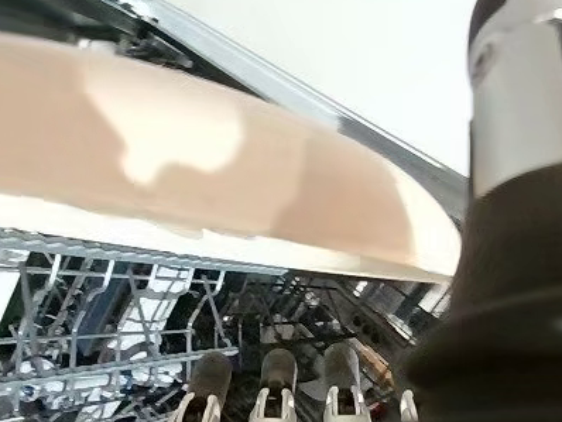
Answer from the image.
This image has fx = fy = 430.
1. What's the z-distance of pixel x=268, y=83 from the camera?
about 30.8 cm
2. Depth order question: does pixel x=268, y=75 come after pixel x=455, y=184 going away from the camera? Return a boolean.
true
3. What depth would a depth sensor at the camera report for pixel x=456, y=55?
about 22.1 cm
